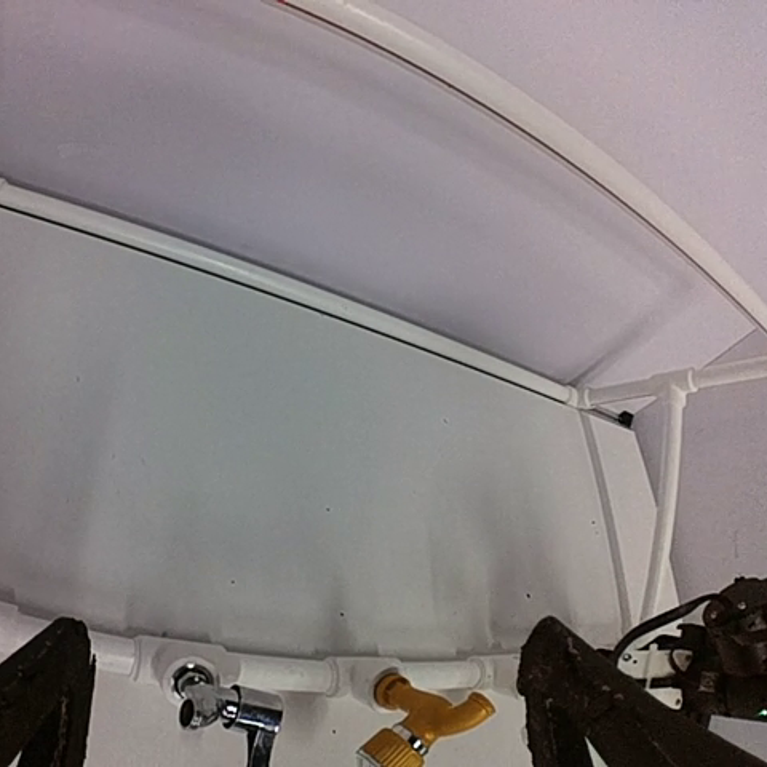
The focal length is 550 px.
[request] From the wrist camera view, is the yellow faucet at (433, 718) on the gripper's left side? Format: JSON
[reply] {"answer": false}
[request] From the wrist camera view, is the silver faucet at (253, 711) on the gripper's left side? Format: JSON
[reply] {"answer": true}
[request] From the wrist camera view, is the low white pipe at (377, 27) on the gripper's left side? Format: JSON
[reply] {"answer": false}
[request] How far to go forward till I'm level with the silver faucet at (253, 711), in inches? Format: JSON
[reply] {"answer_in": 4.0}
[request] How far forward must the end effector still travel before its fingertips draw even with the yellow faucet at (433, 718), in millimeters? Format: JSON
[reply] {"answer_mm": 107}
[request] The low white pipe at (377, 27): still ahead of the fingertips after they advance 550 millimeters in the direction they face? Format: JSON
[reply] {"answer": false}
